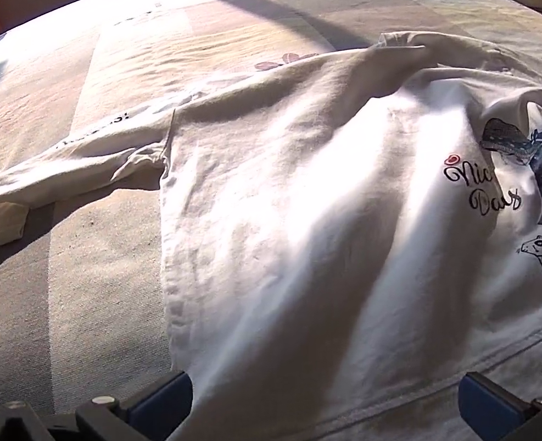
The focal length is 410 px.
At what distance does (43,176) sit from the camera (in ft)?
1.080

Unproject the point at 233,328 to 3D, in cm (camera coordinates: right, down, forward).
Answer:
(-2.2, 6.2, 23.2)

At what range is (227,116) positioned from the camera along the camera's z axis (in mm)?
370

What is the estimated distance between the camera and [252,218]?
0.948 feet

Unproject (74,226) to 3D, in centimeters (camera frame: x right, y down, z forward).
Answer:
(-16.2, 0.1, 30.9)

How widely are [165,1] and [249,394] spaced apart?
0.892 m

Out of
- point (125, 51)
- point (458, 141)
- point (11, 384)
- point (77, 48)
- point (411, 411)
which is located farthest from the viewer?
point (77, 48)

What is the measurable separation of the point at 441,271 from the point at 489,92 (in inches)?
10.46

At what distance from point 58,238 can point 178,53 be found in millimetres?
351

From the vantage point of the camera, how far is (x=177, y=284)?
0.845 ft

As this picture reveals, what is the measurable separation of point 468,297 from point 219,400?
15.7 centimetres

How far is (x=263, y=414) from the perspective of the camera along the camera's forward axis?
19.3 centimetres

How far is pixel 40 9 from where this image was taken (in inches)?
73.31

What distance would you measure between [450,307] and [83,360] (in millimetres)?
227

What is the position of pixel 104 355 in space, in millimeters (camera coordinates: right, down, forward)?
(-105, 78, 228)

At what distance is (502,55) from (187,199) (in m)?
0.427

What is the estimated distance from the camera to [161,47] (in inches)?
22.67

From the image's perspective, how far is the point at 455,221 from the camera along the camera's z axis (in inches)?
10.06

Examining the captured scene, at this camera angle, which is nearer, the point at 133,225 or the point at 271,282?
the point at 271,282

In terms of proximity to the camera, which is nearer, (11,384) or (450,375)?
(450,375)

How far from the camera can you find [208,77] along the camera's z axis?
478 mm

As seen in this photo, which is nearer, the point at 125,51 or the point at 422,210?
the point at 422,210

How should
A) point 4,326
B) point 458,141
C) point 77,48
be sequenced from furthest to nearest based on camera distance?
point 77,48 > point 458,141 > point 4,326
